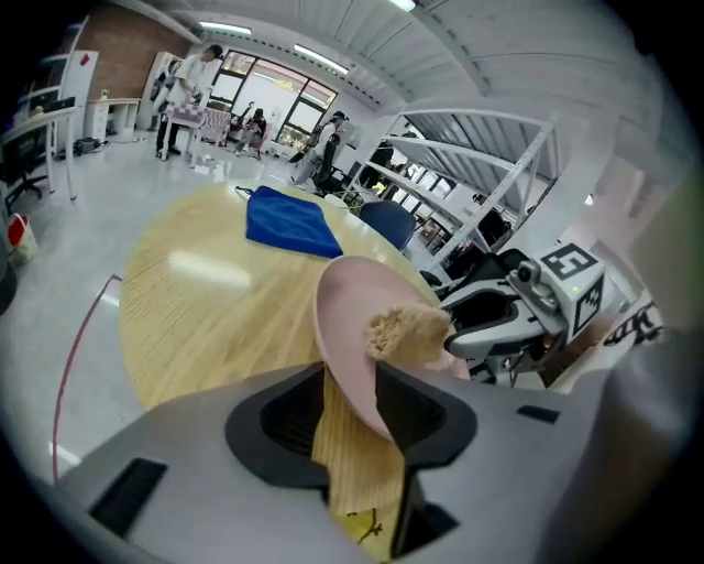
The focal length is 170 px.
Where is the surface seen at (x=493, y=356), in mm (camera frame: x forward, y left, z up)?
(120, -132, -69)

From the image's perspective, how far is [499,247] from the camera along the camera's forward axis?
3.435 feet

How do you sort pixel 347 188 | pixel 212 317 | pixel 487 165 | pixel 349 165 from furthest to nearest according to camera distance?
pixel 349 165, pixel 347 188, pixel 487 165, pixel 212 317

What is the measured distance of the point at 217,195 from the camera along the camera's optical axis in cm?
20.2

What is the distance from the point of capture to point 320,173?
2.45 metres

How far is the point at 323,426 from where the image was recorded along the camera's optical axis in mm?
102

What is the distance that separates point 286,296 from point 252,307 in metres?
0.04

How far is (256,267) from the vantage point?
166mm

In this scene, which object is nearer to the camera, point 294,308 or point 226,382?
point 226,382

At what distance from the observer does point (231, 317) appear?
0.12 metres

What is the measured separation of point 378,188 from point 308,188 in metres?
1.41

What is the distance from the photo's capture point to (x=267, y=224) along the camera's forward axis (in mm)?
206

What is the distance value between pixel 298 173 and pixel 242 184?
3356 mm

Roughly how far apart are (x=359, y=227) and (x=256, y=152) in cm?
444.4

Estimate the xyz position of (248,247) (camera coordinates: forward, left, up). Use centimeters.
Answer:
(17.6, 12.2, 4.1)

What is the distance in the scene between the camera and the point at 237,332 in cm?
11.2

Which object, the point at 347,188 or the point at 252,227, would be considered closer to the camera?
the point at 252,227
